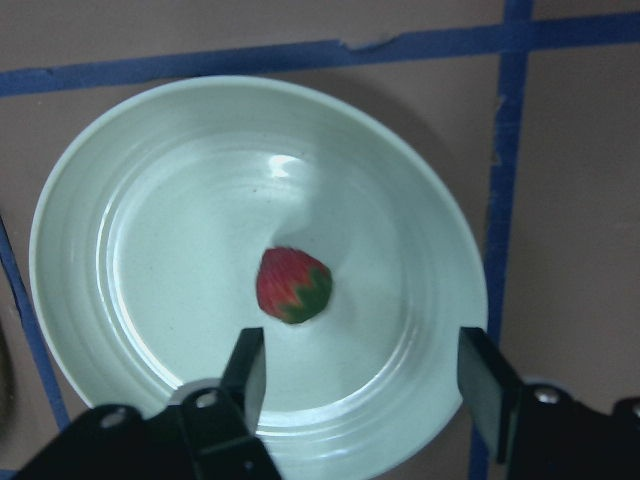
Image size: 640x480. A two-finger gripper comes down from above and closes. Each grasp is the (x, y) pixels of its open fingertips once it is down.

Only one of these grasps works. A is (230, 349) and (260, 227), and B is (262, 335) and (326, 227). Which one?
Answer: B

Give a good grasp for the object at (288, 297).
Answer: [[260, 322], [328, 243]]

